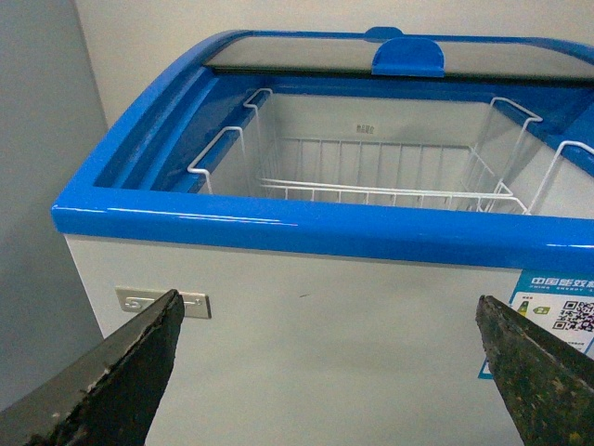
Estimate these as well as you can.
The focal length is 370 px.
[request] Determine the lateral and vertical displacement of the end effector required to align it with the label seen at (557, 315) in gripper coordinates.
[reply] Right by 16.3 centimeters, then down by 10.1 centimeters
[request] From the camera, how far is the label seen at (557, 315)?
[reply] 24.2 centimeters
